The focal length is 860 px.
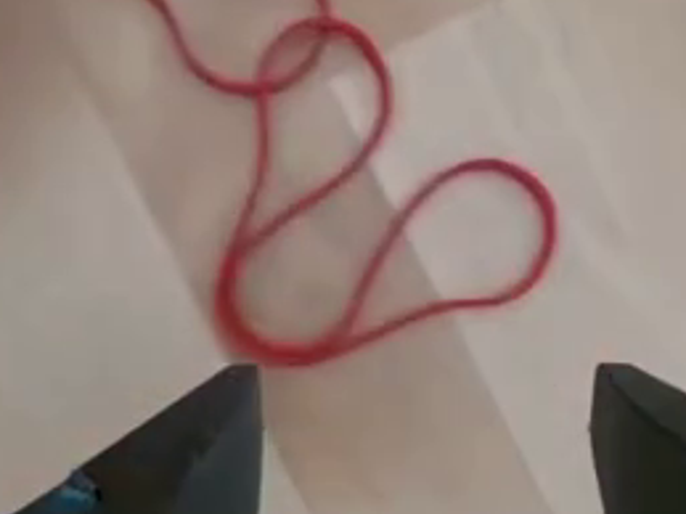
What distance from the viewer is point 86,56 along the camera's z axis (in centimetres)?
18.6

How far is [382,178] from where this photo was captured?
194 mm

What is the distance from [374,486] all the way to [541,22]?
11.4 centimetres

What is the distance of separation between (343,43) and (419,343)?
7.0 centimetres

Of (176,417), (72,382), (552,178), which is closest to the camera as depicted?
(176,417)

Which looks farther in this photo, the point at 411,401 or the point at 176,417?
the point at 411,401

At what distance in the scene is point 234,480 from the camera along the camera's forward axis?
0.289ft

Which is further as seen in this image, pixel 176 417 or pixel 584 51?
pixel 584 51

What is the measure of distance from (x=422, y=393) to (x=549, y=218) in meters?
0.050

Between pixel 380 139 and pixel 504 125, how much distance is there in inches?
1.17

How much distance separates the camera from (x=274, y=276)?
189 mm

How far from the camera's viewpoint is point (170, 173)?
0.187 meters

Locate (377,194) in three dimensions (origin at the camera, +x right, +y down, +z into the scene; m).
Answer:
(0.008, -0.014, 0.194)

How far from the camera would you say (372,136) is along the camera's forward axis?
0.195 m

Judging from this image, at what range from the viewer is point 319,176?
7.57 inches

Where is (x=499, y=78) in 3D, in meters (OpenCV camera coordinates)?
(0.036, -0.041, 0.201)

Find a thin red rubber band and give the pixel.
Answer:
(319, 107)

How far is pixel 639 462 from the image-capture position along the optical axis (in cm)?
9.2
